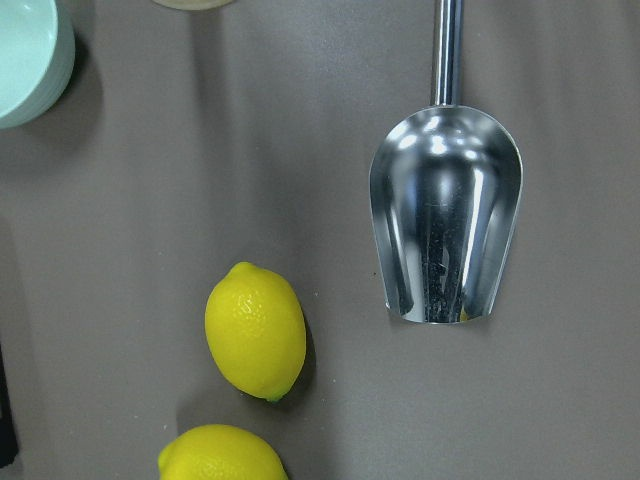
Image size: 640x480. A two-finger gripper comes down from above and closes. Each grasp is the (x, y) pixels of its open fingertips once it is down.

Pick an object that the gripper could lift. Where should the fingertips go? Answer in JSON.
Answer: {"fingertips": [[203, 305], [316, 354]]}

